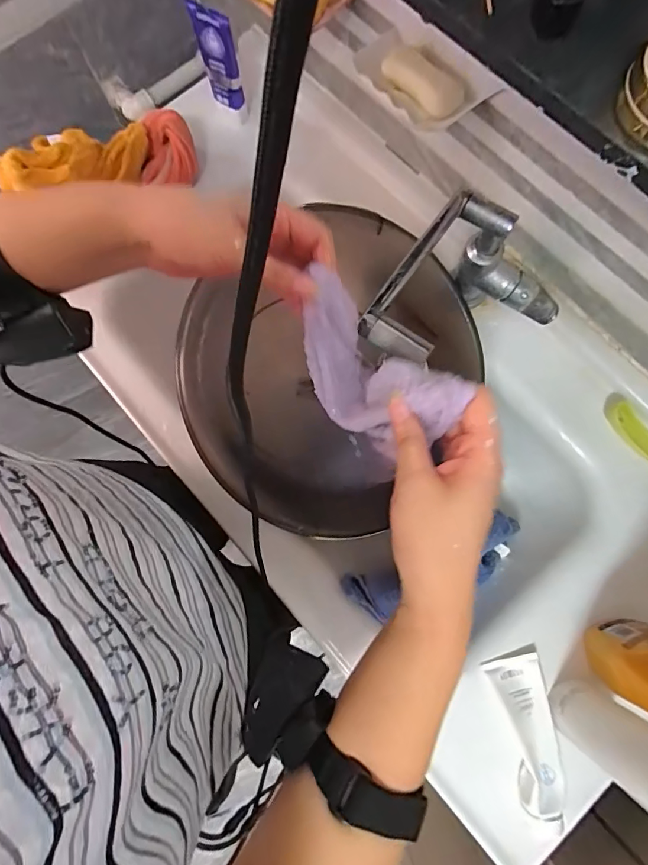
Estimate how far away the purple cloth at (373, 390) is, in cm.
32.6
